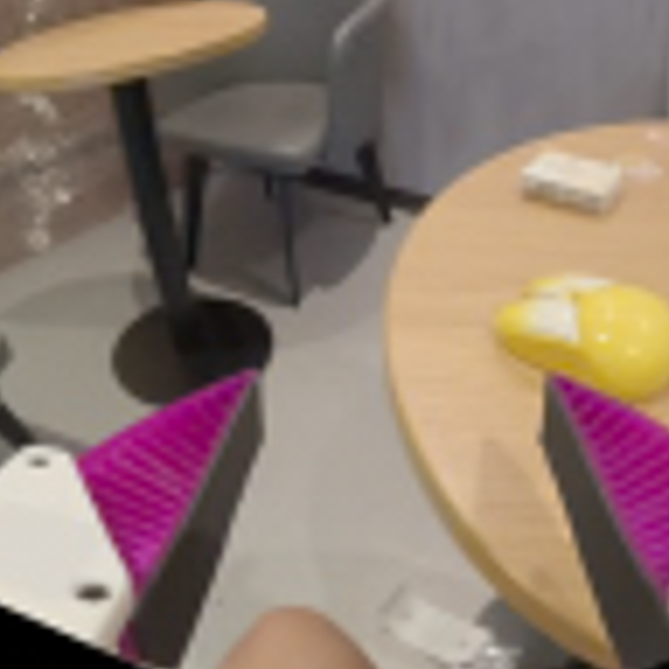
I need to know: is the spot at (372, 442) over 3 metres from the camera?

nope

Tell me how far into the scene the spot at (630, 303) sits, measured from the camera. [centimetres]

27 centimetres

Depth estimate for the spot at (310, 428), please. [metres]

1.29 metres

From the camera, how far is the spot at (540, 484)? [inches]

9 inches

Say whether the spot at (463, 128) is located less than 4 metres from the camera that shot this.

yep

